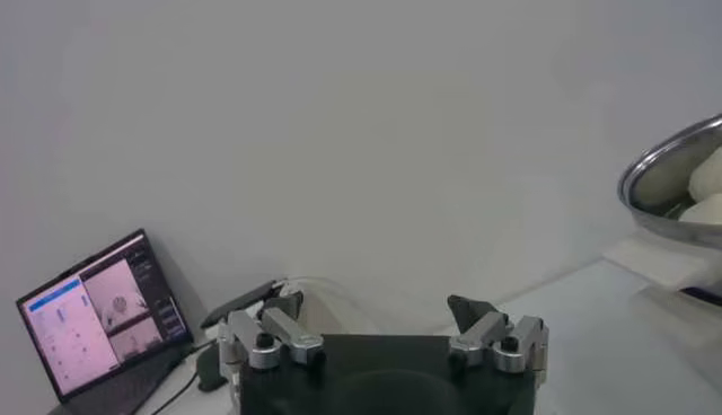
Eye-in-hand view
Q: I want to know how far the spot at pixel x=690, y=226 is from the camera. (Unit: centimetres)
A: Looks like 28.0 centimetres.
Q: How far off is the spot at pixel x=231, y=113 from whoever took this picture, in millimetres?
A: Somewhere near 671 millimetres.
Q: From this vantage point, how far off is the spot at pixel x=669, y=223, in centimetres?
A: 29.8 centimetres, roughly.
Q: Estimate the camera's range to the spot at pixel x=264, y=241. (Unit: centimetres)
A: 72.5 centimetres or so.
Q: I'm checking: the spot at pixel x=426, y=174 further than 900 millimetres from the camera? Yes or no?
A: no
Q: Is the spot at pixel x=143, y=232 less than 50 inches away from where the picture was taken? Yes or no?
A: yes
